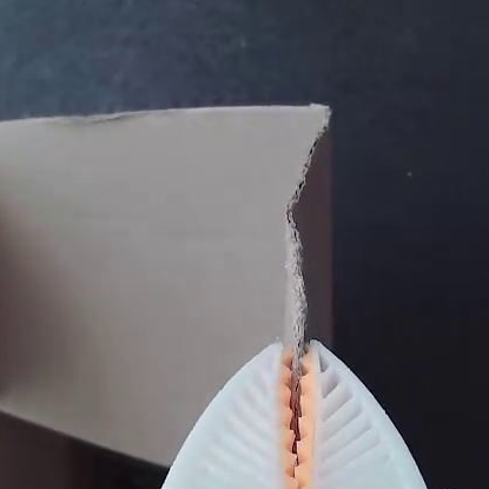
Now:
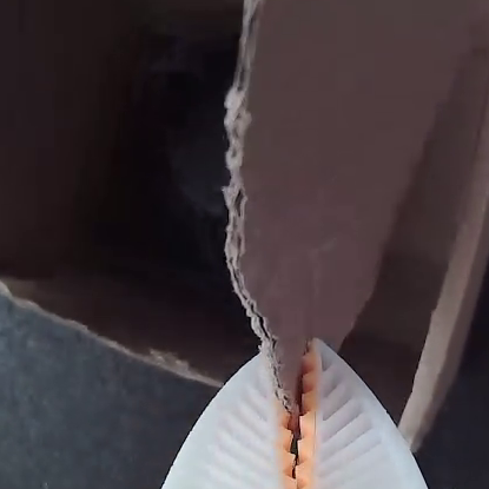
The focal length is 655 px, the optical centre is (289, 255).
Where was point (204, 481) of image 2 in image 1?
moved
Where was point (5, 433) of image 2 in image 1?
out of view
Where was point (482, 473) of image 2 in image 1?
out of view
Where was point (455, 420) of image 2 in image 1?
out of view
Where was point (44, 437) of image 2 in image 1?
out of view
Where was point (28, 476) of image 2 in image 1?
out of view
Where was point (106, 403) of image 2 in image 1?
out of view
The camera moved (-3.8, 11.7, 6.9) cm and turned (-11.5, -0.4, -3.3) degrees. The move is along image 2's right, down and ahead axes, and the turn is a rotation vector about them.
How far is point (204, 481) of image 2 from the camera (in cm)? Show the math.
Match in image 1: it moved, so can't triangulate
Depth by eye ≈ 11.2 cm
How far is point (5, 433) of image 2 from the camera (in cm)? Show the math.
Match in image 1: out of view, so can't triangulate
Depth by eye ≈ 32.3 cm
